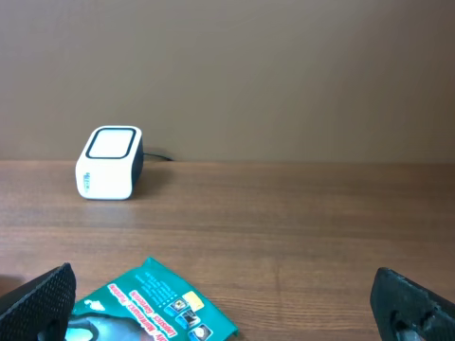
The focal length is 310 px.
1. Along the line the hand is pointing, how far ahead of the fingertips does the small white box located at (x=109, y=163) lie?
approx. 0.370 m
2. Robot, how far forward along the tool axis is the packet from your fingertips?
approx. 0.128 m
3. Is moving up or moving down in the wrist cam view what aims the gripper at the packet?
down
4. Is the tool tip left of the small white box?
nope
5. For the next grasp on the packet, shift left or shift right?
left
